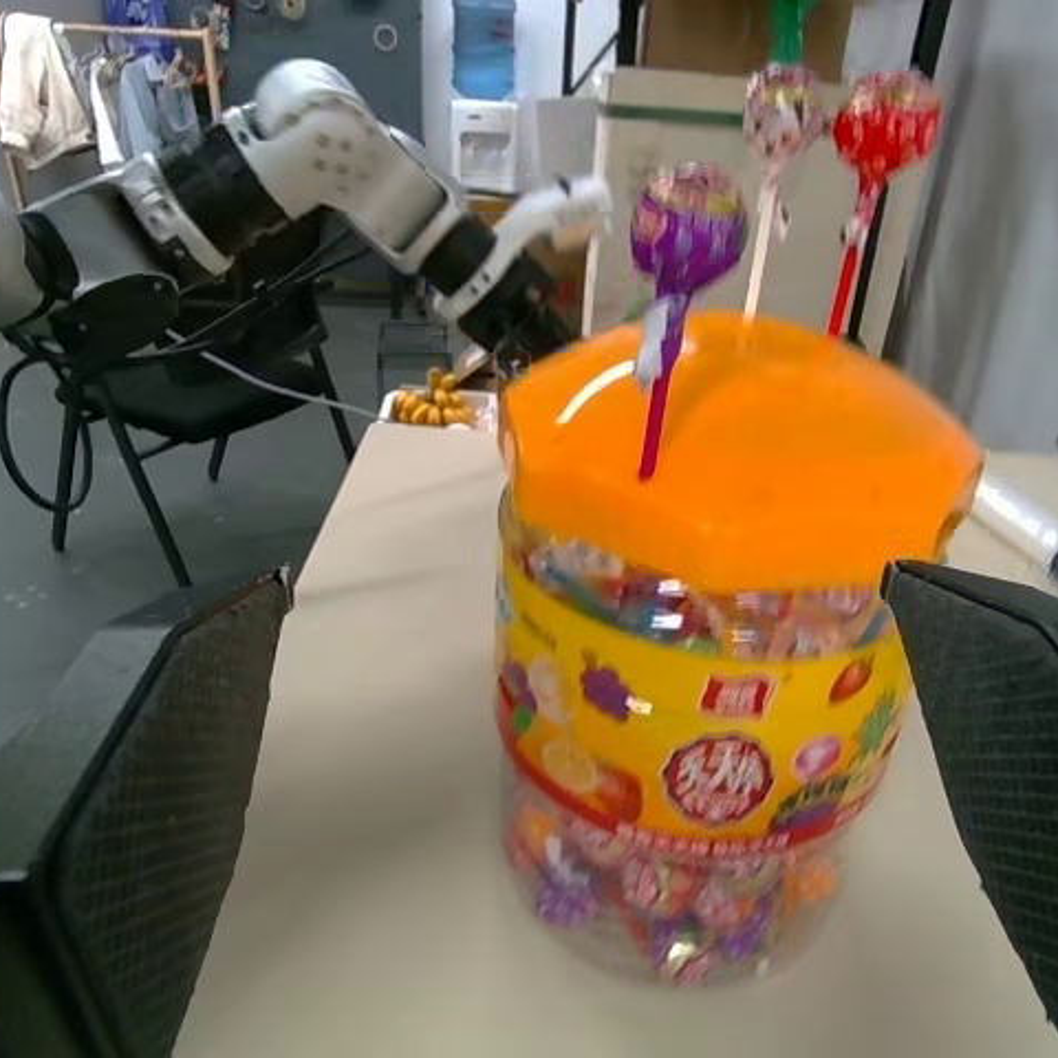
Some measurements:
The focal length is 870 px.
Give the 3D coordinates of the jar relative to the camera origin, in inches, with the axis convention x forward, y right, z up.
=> 9.5, 1.7, -1.6
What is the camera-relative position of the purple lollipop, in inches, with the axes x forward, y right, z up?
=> 7.5, 1.2, 2.7
